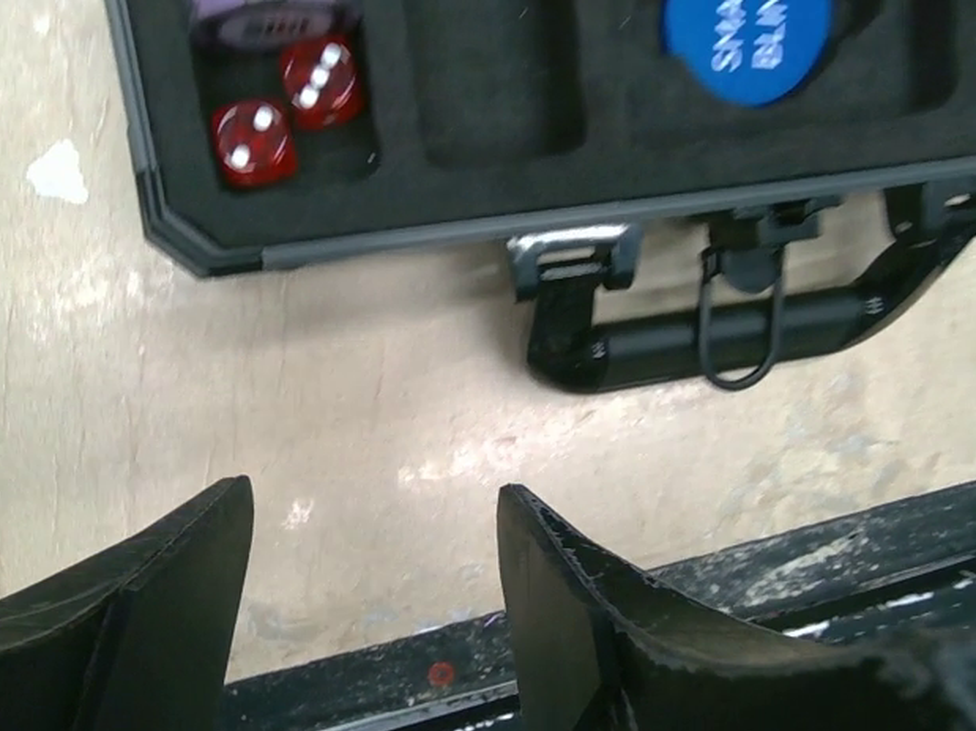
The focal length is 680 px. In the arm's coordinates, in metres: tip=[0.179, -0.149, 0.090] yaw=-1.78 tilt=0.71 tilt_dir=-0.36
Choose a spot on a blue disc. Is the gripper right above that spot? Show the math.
Blue disc: pixel (749, 43)
Going straight down, the gripper lands at: (353, 419)
Error right in the picture ~ 0.109 m
Error up in the picture ~ 0.112 m
Picture right, in the arm's axes = (cos(yaw), sin(yaw)) = (cos(-1.78), sin(-1.78)) = (-0.208, -0.978)
Picture up, in the arm's axes = (-sin(yaw), cos(yaw)) = (0.978, -0.208)
Move = error right * picture right + error up * picture up = 0.109 * (-0.208, -0.978) + 0.112 * (0.978, -0.208) = (0.087, -0.130) m
New position = tip + move = (0.179, -0.149) + (0.087, -0.130) = (0.266, -0.279) m
Length of the move = sqrt(0.087**2 + (-0.130)**2) = 0.156 m
Lined up (within 0.02 m)? 0.156 >= 0.02, so no
